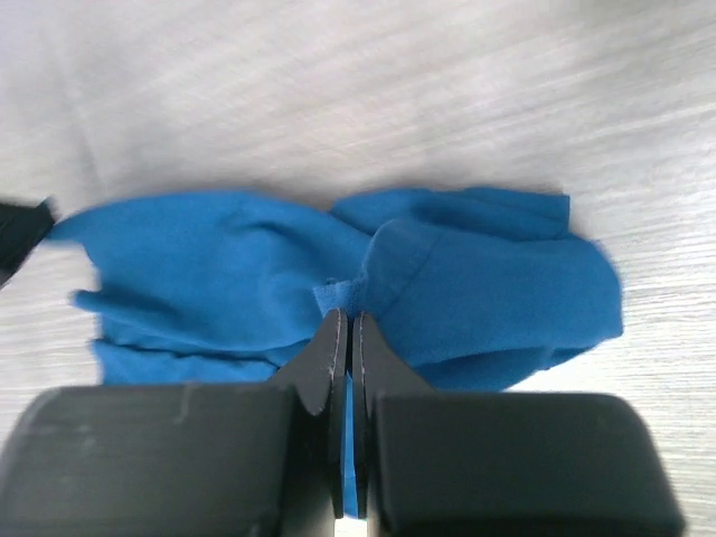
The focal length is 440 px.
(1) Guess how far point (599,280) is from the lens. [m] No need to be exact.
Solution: 0.23
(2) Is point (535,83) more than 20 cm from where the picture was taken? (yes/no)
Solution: yes
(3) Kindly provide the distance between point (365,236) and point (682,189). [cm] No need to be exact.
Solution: 18
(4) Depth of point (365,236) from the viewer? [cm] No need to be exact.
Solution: 29
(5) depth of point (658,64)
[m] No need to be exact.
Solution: 0.23
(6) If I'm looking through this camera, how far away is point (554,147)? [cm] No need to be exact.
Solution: 25
